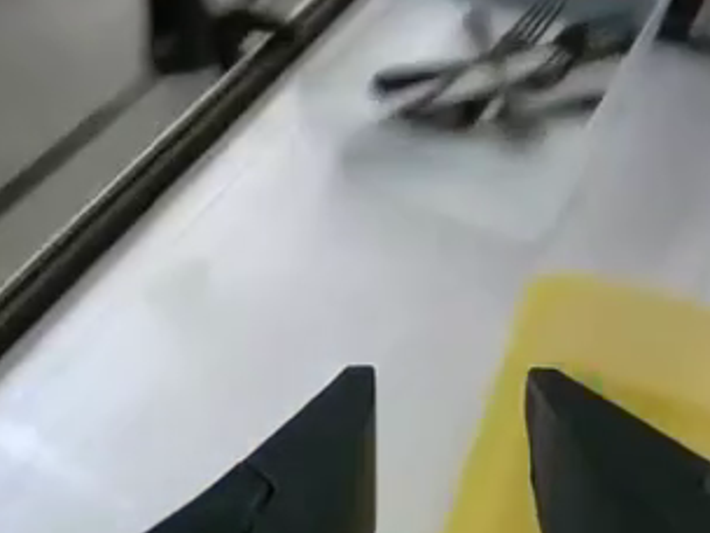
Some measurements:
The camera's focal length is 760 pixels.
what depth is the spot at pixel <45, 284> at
0.463 m
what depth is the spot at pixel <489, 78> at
0.558 m
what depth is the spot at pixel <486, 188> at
0.496 m
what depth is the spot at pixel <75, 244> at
0.479 m
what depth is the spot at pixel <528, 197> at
0.488 m
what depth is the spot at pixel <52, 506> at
0.386 m
